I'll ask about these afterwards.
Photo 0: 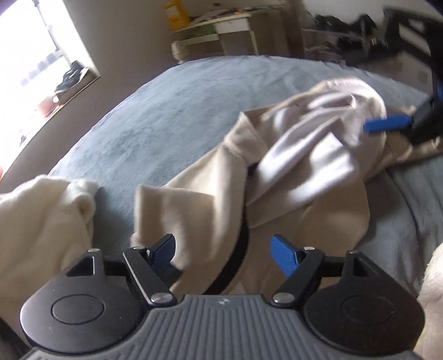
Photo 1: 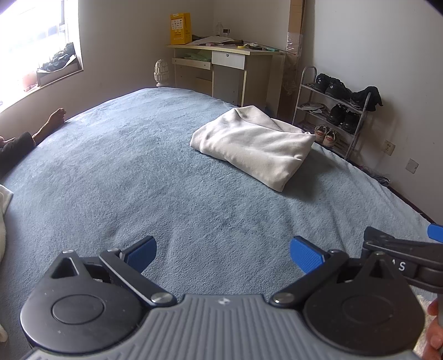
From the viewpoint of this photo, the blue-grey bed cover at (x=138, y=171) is 445 mm away.
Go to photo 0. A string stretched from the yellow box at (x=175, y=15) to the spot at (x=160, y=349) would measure 1866 mm.
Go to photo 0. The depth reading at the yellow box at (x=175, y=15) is 1189 mm.
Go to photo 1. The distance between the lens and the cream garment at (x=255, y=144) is 465 mm.
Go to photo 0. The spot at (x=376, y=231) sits 221 mm from the camera.
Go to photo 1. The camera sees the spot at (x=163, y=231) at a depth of 339 mm.
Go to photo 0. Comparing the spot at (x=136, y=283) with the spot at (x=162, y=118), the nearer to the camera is the spot at (x=136, y=283).
